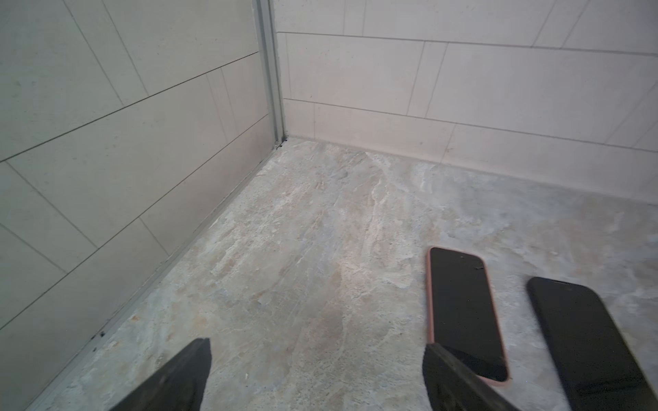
left or right the phone seen at (462, 327): right
depth reading for the phone seen at (462, 327) (centimetres): 25.5
